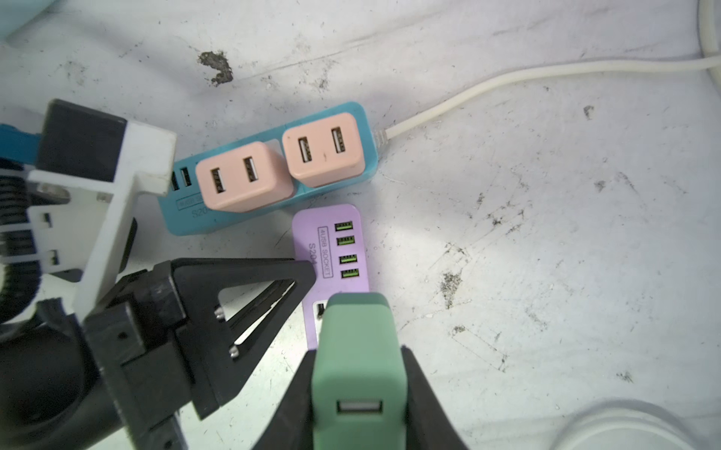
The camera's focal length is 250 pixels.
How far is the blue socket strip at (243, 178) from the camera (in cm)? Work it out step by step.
Actual span ~ 15.8 cm
Opposite edges: (160, 207), (372, 135)
Span in pixels = sqrt((372 - 160)**2 + (207 - 135)**2) = 224 px
Distance from the camera = focal length * actual span / span in pixels = 250 * 15.8 / 224 = 17.6 cm
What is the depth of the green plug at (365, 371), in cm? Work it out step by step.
Actual span ~ 2.5 cm
Opposite edges: (313, 371), (405, 371)
Span in pixels = 405 - 313 = 92 px
Distance from the camera = focal length * actual span / span in pixels = 250 * 2.5 / 92 = 6.8 cm
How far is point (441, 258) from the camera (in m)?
0.207
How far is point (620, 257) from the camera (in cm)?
20.4
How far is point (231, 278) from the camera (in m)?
0.133
